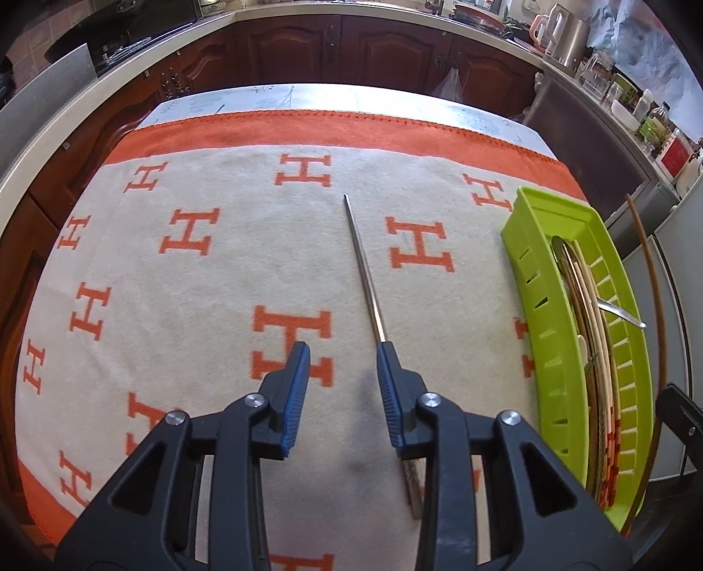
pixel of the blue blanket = Not in this picture.
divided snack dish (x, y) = No divided snack dish visible.
